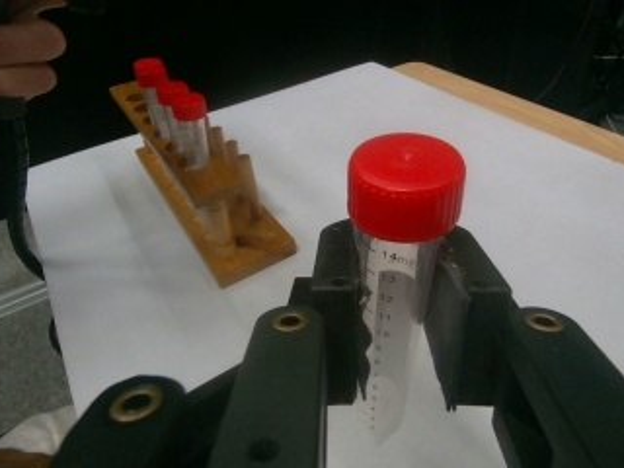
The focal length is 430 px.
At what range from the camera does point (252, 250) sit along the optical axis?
338 mm

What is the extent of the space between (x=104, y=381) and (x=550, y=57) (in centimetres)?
158.2

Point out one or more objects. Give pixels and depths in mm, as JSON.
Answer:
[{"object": "tube", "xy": [392, 342], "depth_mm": 88}, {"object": "wooden rack", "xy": [205, 205], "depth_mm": 280}]

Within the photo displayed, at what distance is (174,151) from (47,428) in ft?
0.753

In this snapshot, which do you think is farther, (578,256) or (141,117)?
(141,117)

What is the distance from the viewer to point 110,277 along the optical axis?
1.157 feet

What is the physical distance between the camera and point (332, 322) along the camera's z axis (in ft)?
0.250

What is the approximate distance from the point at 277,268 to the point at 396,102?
0.323 meters

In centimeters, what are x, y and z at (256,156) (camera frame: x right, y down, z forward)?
(-6.0, -8.5, 47.7)

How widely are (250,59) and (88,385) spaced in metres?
1.121

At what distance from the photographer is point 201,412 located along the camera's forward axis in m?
0.065

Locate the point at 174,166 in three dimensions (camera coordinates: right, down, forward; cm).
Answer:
(-9.6, -4.7, 30.8)

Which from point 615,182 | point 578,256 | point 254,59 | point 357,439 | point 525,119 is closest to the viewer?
point 357,439

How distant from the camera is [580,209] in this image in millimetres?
353

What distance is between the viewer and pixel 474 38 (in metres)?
1.476

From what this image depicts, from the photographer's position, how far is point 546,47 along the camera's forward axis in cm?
134.5

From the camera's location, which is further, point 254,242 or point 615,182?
point 615,182

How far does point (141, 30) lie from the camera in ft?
3.445
